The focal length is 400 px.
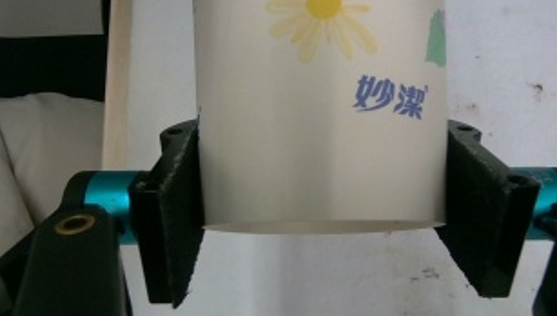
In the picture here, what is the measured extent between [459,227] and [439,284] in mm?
148

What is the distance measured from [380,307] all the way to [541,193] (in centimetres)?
15.1

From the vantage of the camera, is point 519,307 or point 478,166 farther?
point 519,307

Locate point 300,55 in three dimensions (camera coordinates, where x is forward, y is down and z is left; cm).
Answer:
(6.4, -1.6, -0.4)

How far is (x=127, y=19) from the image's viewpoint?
252 millimetres

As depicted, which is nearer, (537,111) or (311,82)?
(311,82)

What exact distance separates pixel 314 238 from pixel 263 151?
0.157 meters

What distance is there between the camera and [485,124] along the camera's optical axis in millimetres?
243

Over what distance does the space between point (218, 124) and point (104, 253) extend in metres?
0.028

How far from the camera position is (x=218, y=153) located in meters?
0.070

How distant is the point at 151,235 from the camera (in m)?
0.068

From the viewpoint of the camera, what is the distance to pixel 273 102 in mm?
64

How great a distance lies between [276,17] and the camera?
6.5 centimetres

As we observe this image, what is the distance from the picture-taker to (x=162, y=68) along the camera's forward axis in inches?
9.51

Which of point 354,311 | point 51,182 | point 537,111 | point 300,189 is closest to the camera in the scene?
point 300,189

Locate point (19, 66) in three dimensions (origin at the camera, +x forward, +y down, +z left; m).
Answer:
(0.458, -0.105, 0.298)

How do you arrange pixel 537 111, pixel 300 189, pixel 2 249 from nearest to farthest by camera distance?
1. pixel 300 189
2. pixel 537 111
3. pixel 2 249

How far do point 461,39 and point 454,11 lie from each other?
0.86 inches

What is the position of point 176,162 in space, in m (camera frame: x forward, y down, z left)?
(0.073, 0.001, 0.019)

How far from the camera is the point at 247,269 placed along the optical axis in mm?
206

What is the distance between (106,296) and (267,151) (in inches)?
1.22

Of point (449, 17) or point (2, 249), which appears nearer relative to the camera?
point (449, 17)

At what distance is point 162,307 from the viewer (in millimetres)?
197
